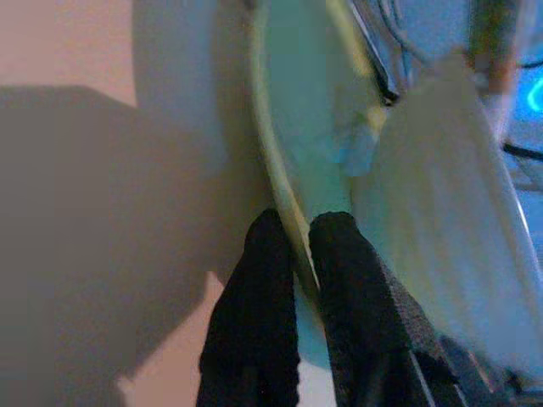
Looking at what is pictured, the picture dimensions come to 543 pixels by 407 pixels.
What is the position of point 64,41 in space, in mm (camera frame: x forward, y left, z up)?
(79, 49, 38)

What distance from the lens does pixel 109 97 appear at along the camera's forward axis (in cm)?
8.5

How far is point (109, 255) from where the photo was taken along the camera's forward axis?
3.02 inches

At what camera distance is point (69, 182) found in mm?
74

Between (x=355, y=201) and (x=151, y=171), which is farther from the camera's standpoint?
(x=355, y=201)

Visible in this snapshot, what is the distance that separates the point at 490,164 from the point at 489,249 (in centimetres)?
2.8

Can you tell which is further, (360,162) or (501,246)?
(360,162)

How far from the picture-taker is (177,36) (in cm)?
11.0

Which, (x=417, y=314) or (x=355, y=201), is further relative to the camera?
(x=355, y=201)

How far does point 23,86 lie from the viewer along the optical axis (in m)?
0.071

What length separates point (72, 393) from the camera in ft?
0.214

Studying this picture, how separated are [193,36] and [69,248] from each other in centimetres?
8.1

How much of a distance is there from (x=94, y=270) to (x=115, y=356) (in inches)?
0.73

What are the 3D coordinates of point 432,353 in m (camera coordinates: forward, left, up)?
(0.058, -0.027, -0.025)

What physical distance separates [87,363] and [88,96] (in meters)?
0.060

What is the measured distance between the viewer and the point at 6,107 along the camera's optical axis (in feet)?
0.222

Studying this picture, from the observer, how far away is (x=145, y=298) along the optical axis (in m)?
0.080

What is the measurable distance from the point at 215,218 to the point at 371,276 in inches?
1.90

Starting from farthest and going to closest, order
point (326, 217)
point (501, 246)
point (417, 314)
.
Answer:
point (501, 246) > point (326, 217) > point (417, 314)

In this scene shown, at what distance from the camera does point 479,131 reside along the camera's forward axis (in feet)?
0.386

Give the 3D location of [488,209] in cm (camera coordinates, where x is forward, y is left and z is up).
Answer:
(11.3, -7.1, -0.2)

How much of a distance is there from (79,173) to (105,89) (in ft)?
0.077

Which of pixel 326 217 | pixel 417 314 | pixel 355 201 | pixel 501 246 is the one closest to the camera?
pixel 417 314
